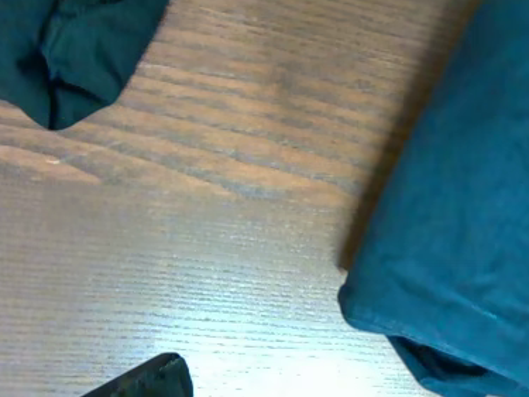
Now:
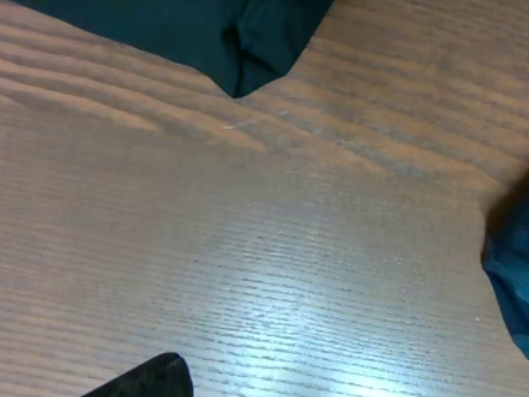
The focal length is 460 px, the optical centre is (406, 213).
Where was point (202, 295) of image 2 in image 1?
[39, 343]
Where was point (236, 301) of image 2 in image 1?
[80, 345]
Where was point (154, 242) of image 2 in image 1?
out of view
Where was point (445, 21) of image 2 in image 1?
[281, 41]
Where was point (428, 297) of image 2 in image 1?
[292, 318]
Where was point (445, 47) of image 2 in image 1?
[284, 66]
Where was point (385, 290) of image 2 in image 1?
[246, 315]
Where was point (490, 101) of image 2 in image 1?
[336, 116]
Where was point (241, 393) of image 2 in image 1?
out of view
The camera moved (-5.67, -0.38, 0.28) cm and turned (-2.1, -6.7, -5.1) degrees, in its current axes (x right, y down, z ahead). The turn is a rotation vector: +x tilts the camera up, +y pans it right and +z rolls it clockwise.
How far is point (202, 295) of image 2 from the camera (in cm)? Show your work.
Same point in image 1: (39, 343)
Lens distortion: too large to triangulate
Estimated depth ≈ 27.7 cm
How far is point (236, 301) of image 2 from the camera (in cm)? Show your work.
Same point in image 1: (80, 345)
Lens distortion: too large to triangulate
Estimated depth ≈ 28.0 cm
